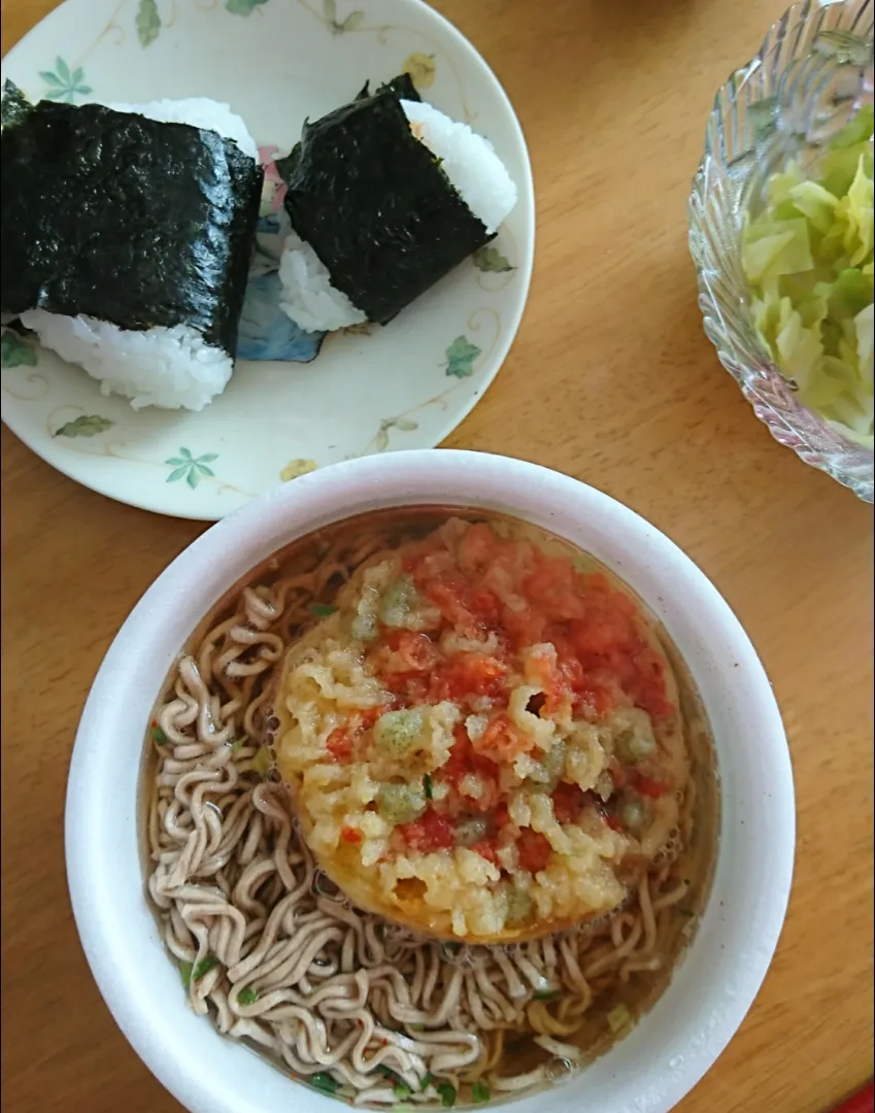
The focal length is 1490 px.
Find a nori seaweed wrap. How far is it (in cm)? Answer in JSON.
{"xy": [377, 204], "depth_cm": 36.2}
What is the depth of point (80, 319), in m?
0.36
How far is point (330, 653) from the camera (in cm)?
33.8
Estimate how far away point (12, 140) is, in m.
0.36
